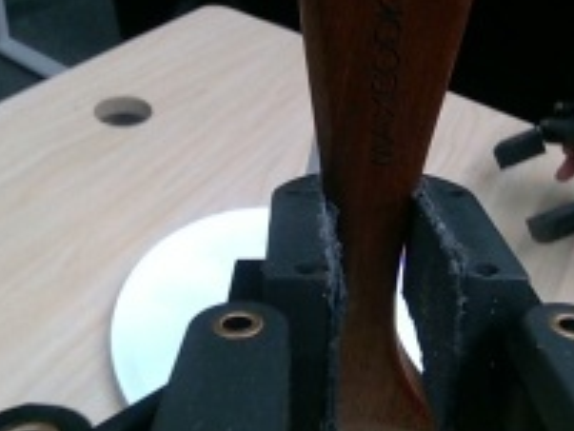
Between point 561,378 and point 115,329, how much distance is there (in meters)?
0.328

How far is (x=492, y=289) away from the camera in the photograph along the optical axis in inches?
2.88

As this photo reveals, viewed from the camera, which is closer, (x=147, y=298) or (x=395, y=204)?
(x=395, y=204)

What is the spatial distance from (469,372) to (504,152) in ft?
1.501

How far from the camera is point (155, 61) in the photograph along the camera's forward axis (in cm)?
61.9

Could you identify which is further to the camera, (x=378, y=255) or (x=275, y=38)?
(x=275, y=38)

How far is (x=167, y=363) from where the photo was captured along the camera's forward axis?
0.351 meters

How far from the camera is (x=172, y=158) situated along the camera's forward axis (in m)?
0.508

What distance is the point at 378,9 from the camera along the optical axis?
0.077 metres

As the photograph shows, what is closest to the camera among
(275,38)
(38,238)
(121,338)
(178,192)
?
(121,338)

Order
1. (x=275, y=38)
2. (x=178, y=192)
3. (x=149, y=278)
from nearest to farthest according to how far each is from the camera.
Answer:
(x=149, y=278)
(x=178, y=192)
(x=275, y=38)

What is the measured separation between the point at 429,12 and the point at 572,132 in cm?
44.1

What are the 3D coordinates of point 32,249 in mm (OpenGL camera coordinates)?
(-165, -22, -413)

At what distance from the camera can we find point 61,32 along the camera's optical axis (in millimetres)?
1992

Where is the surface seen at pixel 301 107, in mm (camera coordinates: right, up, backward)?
(14, 105, -594)

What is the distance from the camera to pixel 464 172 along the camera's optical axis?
0.546 m

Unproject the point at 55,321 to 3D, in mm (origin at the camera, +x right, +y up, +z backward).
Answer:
(-135, -62, -373)

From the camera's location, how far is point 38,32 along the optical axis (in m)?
1.970

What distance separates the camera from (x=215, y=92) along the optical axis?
59.2cm

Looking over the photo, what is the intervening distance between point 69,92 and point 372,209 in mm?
519

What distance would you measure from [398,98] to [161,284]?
0.325 metres

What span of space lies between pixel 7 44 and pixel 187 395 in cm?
198.1

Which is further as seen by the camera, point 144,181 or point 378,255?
point 144,181
